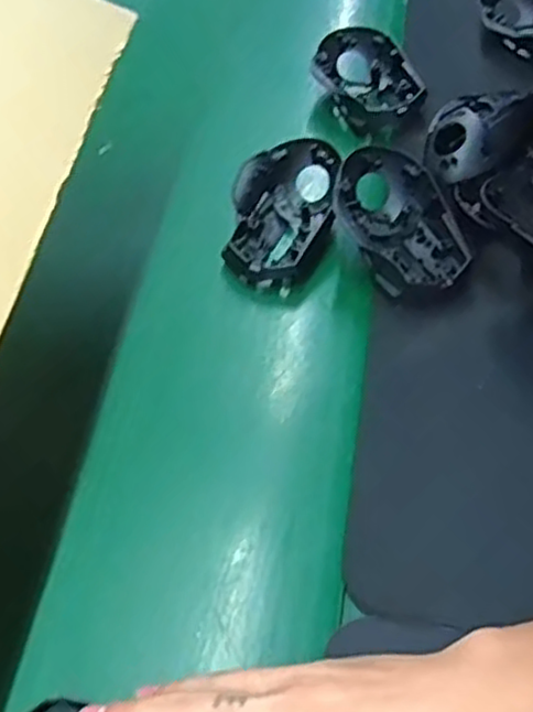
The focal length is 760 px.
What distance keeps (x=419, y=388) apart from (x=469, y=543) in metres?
0.099

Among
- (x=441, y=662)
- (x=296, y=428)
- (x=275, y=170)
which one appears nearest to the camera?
(x=441, y=662)

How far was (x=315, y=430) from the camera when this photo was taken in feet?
1.511

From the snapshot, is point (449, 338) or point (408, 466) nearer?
point (408, 466)

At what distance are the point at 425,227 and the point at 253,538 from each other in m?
0.246

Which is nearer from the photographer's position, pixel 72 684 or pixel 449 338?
pixel 72 684

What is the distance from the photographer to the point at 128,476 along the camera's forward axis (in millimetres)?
464

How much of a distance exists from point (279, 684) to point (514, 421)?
0.216 meters

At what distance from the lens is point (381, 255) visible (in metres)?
0.493

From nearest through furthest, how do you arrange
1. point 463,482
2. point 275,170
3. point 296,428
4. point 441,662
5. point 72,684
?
point 441,662 < point 72,684 < point 463,482 < point 296,428 < point 275,170

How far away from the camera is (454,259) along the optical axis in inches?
19.88

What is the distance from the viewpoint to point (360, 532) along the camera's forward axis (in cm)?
41.5

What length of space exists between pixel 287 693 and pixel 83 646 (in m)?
0.143

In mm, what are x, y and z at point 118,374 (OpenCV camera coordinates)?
(-97, 12, 504)

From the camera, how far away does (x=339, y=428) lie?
45.4 cm

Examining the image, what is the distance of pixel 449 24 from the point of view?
0.689 metres

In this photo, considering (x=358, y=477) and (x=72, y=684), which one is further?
(x=358, y=477)

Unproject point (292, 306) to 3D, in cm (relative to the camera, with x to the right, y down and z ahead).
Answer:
(1.8, -3.4, 52.7)

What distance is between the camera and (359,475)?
433mm

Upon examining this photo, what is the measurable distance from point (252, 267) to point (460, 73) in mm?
333

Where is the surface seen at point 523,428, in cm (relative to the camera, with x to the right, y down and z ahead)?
(15.0, 4.2, 43.9)

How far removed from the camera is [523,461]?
0.427 meters

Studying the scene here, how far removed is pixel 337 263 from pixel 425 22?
0.313 metres
